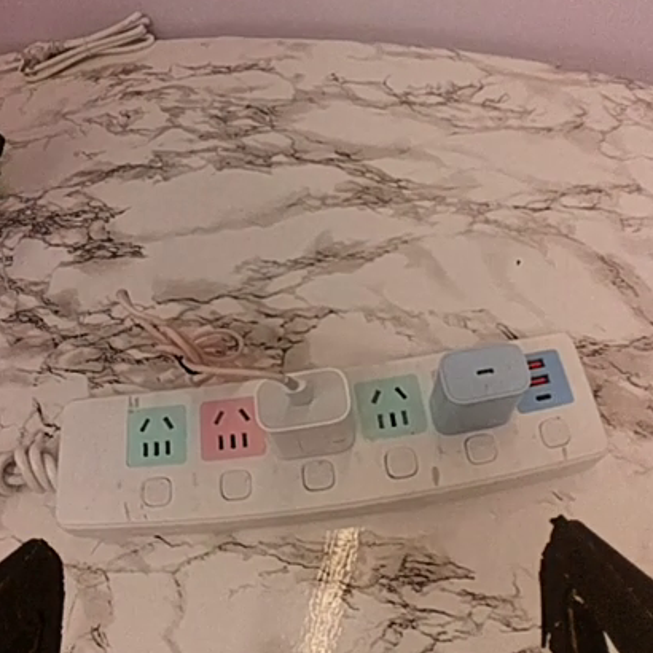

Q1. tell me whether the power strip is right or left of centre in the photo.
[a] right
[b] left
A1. b

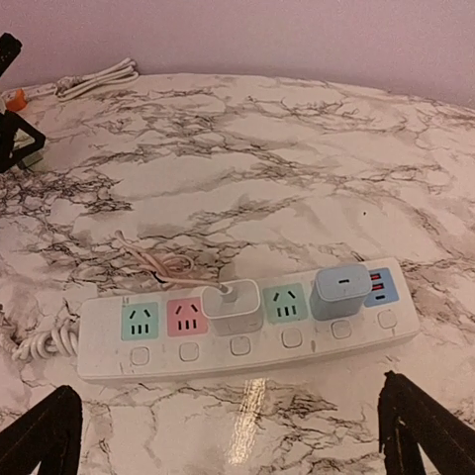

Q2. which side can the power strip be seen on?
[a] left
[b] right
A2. a

